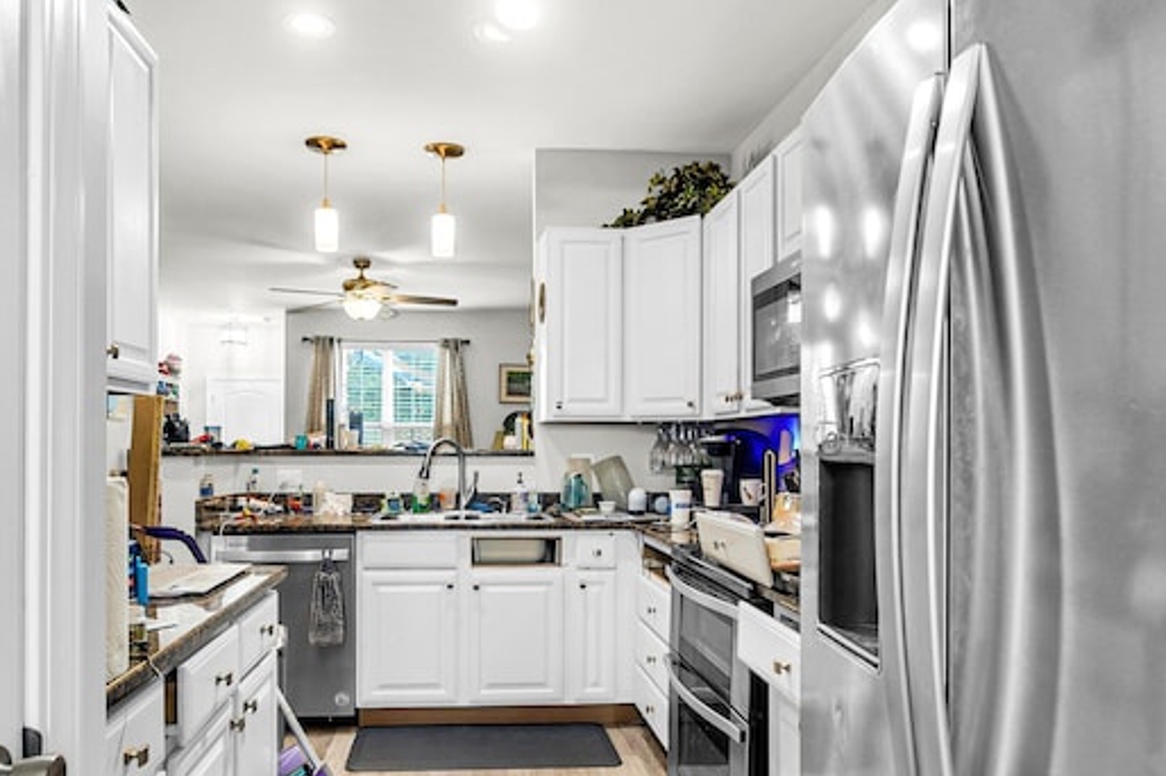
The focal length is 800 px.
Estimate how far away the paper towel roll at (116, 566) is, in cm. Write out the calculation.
Opposite edges: (117, 476), (117, 677)
Real size ~ 31.2 cm
Size in the image = 677 - 476 = 201 px
Distance from the camera = focal length * real size / size in the image = 800 * 31.2 / 201 = 124.2 cm
